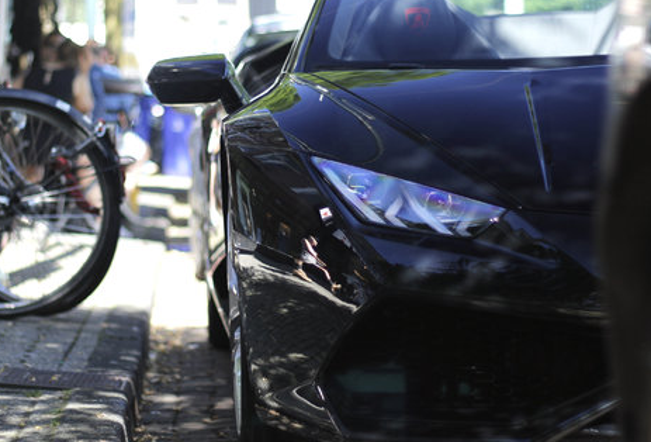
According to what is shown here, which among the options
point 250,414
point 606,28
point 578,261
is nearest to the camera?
point 578,261

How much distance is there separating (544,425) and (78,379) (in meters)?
2.11

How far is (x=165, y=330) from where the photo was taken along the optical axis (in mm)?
7212

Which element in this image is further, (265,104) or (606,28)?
(606,28)

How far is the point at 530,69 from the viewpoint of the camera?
13.6 ft

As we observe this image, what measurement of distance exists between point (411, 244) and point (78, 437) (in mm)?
1270

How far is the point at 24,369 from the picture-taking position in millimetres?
4976

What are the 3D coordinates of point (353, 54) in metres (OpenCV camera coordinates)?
(0.09, -0.54, 4.57)

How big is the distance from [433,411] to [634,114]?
1496 mm

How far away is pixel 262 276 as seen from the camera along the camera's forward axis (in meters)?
3.64

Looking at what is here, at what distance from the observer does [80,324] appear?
6.20m

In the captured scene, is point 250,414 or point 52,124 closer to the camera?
point 250,414

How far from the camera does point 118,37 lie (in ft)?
76.8

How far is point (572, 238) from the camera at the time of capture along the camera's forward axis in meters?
3.27

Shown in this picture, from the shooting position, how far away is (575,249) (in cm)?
325

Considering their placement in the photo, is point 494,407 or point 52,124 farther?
point 52,124

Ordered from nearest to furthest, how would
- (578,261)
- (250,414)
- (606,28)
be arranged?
(578,261) < (250,414) < (606,28)

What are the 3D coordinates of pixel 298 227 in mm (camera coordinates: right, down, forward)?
(-66, 16, 3483)

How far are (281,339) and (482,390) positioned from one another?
1.76 ft

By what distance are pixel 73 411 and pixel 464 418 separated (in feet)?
4.85

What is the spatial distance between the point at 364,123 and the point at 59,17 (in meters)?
14.0

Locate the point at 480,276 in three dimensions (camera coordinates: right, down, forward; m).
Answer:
(0.36, 0.13, 3.25)

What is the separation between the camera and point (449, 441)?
3327 millimetres
